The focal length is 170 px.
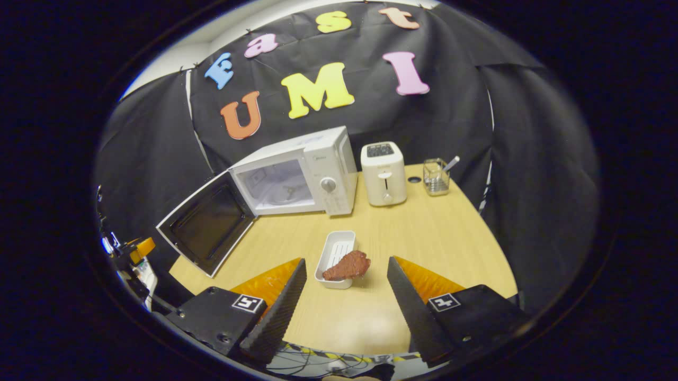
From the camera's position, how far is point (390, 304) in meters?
0.24

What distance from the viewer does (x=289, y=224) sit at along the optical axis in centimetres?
54.3

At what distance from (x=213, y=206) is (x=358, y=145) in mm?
721

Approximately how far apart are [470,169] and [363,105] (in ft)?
2.32

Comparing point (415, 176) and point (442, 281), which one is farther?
point (415, 176)

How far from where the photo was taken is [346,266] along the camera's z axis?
274mm

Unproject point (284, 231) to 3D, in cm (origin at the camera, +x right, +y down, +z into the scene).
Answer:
(-18.5, 13.3, 51.1)

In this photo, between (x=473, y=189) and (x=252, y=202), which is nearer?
(x=252, y=202)

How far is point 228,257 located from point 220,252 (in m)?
0.04

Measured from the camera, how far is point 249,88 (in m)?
0.69

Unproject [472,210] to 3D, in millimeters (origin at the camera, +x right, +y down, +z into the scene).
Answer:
(374, 51, 371)

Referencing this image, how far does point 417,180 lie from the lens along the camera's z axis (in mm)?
607

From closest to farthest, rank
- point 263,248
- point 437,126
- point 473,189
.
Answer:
point 263,248 → point 437,126 → point 473,189

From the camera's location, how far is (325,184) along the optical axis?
17.76 inches

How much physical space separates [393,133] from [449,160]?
1.157ft

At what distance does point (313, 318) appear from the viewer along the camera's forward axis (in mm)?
240

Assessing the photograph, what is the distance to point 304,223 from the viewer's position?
0.53m
